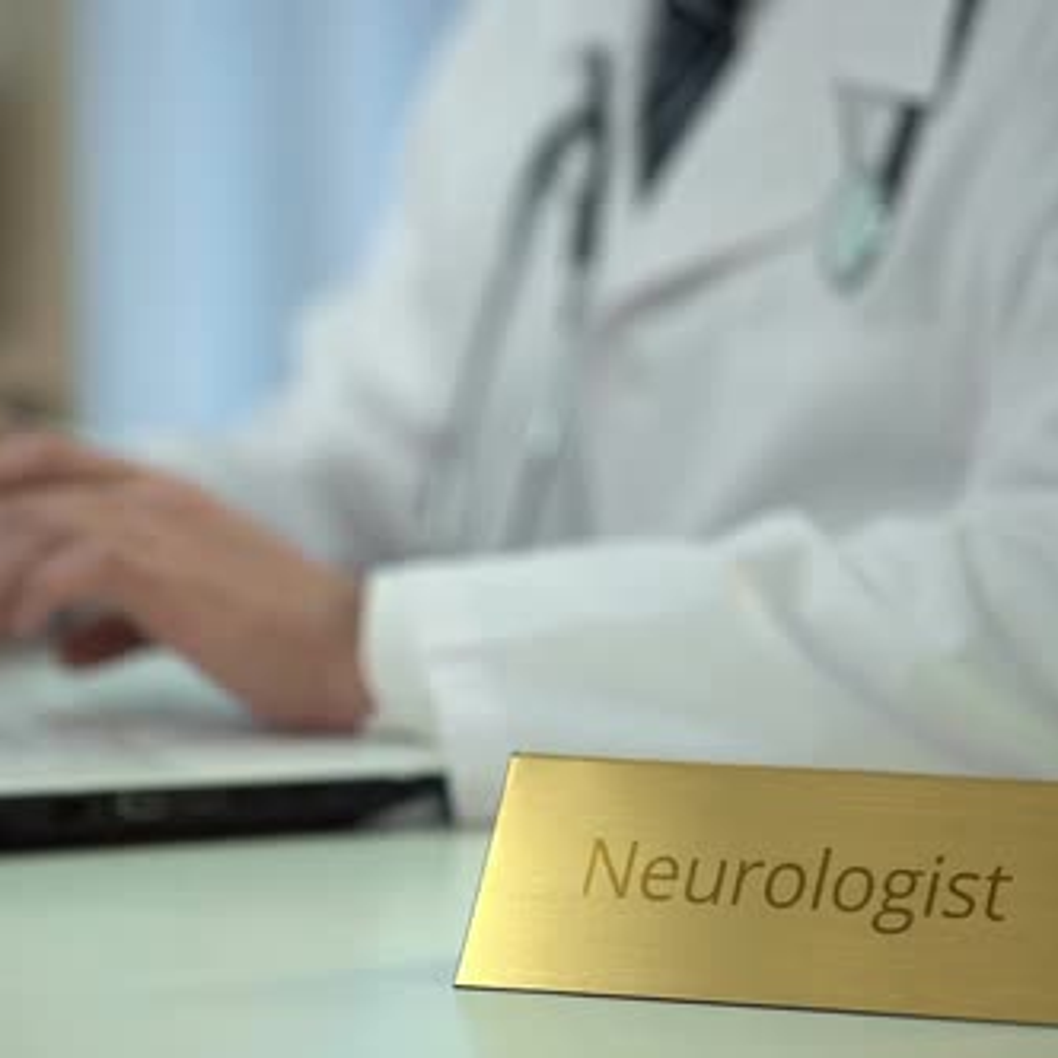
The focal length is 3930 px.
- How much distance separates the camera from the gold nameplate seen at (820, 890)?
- 36.7 inches
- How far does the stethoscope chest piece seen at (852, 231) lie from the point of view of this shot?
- 51.7 inches
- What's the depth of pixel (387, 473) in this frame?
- 65.7 inches
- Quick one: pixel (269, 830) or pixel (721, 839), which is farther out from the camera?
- Pixel (269, 830)
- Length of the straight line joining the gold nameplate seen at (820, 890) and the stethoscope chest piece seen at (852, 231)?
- 16.9 inches
